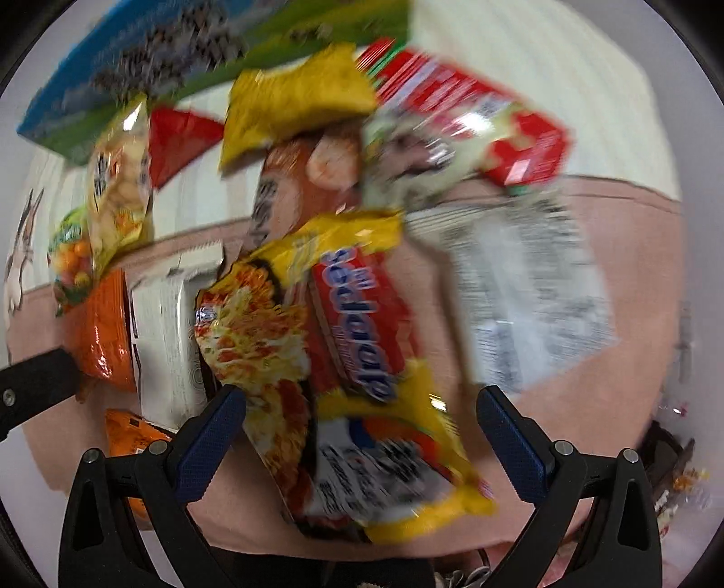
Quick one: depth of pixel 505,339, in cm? 11.0
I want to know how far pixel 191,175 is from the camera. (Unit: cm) 14.4
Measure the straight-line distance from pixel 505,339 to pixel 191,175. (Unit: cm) 20.7
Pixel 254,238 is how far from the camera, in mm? 133
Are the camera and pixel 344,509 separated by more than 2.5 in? yep
